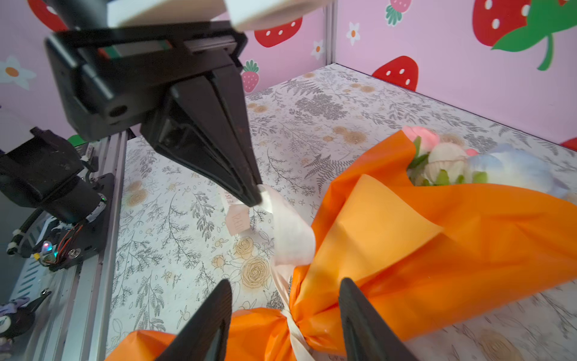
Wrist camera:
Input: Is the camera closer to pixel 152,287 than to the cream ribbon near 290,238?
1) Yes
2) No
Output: 2)
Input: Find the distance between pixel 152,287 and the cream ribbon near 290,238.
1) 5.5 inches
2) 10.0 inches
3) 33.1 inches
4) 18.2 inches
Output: 2)
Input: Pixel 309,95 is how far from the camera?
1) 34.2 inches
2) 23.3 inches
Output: 2)
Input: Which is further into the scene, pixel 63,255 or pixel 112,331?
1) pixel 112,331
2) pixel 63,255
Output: 2)
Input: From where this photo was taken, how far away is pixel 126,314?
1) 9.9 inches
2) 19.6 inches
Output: 1)
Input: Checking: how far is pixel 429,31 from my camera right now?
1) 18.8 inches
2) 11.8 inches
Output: 1)
